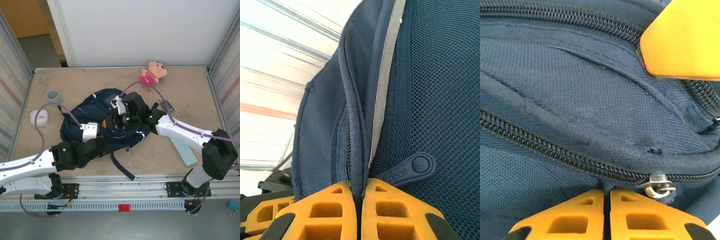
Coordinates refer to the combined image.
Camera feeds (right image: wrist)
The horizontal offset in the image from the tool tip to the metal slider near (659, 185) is 0.018 metres right.
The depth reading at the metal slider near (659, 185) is 0.082 metres.
